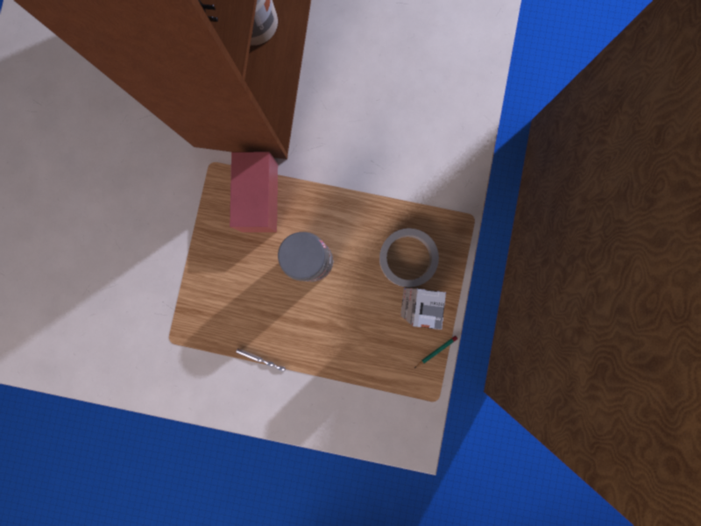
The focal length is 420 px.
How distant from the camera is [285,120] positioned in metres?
0.744

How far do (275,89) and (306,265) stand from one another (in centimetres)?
35.4

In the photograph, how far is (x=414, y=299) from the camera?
1.821ft

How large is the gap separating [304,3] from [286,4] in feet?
0.104

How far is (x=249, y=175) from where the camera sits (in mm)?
677

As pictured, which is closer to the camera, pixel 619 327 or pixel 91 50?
pixel 91 50

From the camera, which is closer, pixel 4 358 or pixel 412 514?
pixel 4 358

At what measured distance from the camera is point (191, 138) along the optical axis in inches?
27.78

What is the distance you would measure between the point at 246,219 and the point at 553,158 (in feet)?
3.490

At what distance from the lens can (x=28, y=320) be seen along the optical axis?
2.452 feet

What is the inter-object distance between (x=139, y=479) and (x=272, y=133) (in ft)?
5.063

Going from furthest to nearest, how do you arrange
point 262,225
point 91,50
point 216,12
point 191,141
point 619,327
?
1. point 619,327
2. point 191,141
3. point 262,225
4. point 216,12
5. point 91,50

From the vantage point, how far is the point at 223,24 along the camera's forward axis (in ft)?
1.550

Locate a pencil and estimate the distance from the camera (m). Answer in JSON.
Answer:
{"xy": [437, 351], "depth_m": 0.713}

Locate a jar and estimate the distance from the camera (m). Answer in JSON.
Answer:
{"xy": [305, 257], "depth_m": 0.593}

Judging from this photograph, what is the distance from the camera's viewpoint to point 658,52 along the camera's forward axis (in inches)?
34.34

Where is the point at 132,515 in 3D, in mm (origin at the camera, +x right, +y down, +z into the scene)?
(-814, 942, 1573)

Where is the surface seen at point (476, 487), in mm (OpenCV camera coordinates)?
(460, 822, 1538)

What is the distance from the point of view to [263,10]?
2.227 feet

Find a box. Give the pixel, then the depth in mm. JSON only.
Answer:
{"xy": [423, 308], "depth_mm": 543}
